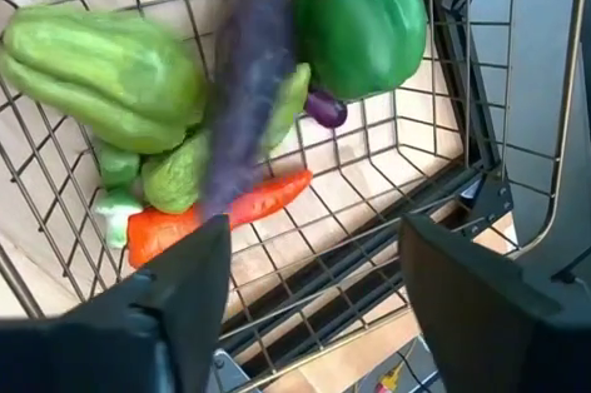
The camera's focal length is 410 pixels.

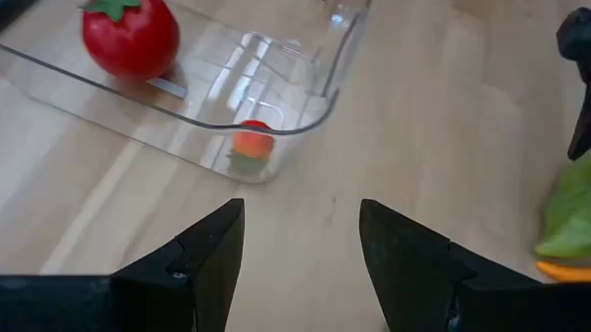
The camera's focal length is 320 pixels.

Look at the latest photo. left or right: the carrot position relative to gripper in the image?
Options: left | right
right
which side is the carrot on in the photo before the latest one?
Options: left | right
left
